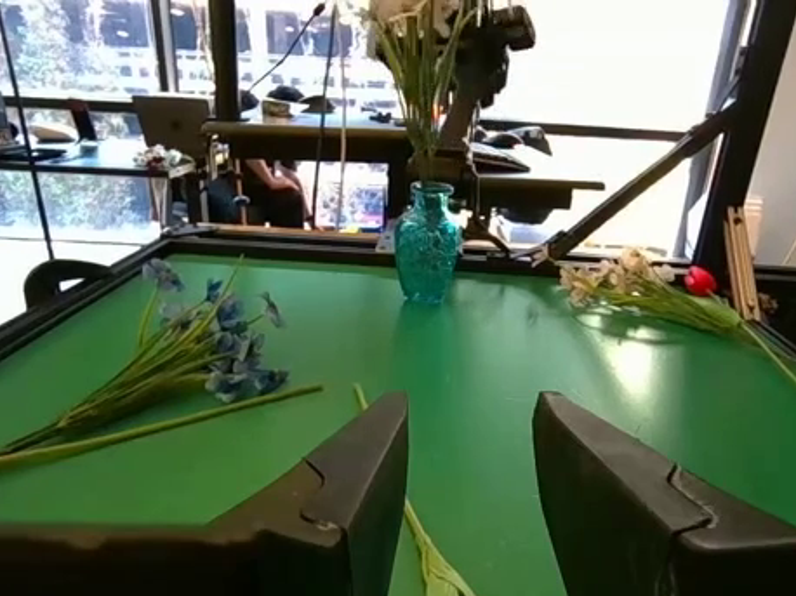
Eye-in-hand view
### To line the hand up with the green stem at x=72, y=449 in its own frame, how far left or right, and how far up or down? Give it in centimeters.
23.8 to the left and 14.7 down

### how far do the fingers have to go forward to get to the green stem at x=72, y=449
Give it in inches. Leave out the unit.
8.4

